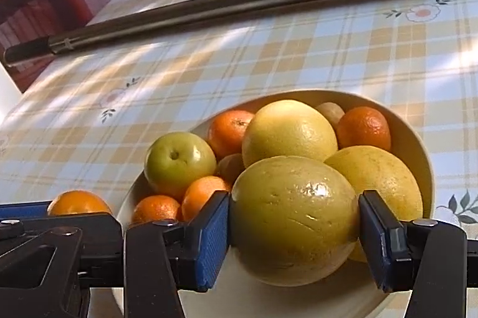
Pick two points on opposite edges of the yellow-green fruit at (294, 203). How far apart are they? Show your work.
Real size ~ 4.0 cm
Opposite edges: (294, 155), (294, 285)
Size in pixels = 285 - 155 = 130 px
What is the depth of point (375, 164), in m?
0.22
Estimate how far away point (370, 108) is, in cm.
27.9
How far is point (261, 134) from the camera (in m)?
0.26
